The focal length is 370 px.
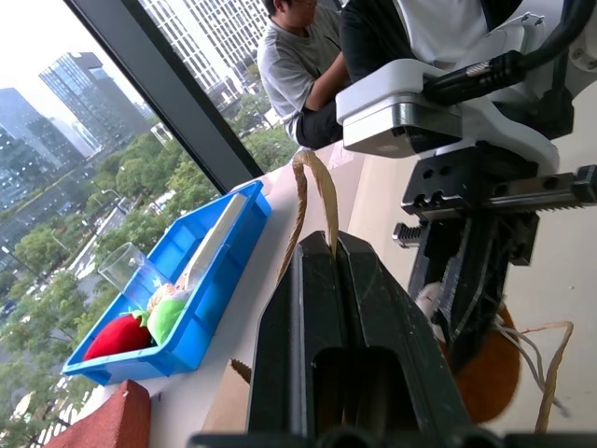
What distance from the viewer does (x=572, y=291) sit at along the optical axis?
0.811 feet

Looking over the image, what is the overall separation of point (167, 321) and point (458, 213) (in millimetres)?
397

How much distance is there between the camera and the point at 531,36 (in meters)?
0.17

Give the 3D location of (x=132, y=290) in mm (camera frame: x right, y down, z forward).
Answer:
(-243, 93, 537)

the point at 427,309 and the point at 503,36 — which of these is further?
the point at 503,36

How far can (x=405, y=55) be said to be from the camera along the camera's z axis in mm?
875

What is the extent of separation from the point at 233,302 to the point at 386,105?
407 mm

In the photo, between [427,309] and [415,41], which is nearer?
[427,309]

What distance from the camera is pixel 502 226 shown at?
158mm

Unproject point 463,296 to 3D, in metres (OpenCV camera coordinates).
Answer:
(0.064, 0.027, 0.143)

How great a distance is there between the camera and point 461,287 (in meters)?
0.14

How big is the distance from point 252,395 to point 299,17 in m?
1.15

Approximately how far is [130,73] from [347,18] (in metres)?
0.68

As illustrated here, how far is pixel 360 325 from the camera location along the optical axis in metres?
0.06

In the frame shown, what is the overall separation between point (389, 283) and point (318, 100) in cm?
102.7

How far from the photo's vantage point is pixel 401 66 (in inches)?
5.34

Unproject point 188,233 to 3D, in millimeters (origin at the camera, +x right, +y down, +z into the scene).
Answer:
(-219, 13, 737)

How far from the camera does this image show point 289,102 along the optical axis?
3.443 feet

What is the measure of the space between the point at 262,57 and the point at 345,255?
1.08 m

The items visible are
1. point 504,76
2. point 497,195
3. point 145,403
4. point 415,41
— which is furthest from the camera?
point 415,41

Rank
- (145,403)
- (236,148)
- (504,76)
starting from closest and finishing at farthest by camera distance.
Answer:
(504,76) → (145,403) → (236,148)

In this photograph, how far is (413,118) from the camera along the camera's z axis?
134 mm

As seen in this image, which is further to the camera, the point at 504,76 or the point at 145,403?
the point at 145,403
